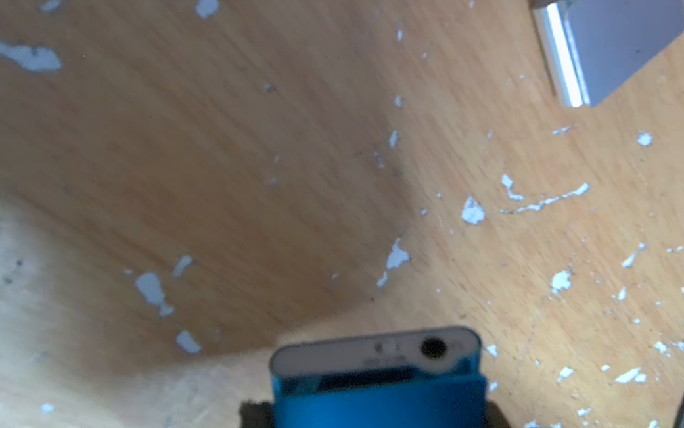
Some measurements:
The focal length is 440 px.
Query: Give me the depth of the point at (22, 228).
Result: 0.088 m
Query: Give me the depth of the point at (592, 60).
Result: 0.107 m
Query: Give me the depth of the point at (338, 41).
Result: 0.095 m
Query: Give me the depth of the point at (575, 342).
Result: 0.164 m
Query: Give me the depth of the point at (329, 185).
Result: 0.106 m
Query: Give me the depth of the point at (296, 233).
Result: 0.108 m
Query: what depth is the point at (524, 300) at
Result: 0.146 m
